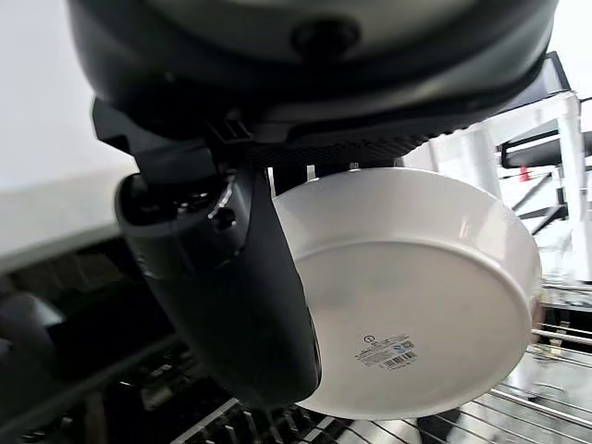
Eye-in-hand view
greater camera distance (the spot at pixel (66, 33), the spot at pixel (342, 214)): The spot at pixel (66, 33).
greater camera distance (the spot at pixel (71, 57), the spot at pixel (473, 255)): The spot at pixel (71, 57).
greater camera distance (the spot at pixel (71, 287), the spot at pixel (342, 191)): The spot at pixel (71, 287).
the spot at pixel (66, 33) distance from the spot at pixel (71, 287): 18.4 cm.
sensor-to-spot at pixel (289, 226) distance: 10.4 cm.
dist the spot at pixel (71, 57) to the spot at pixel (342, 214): 23.4 cm.
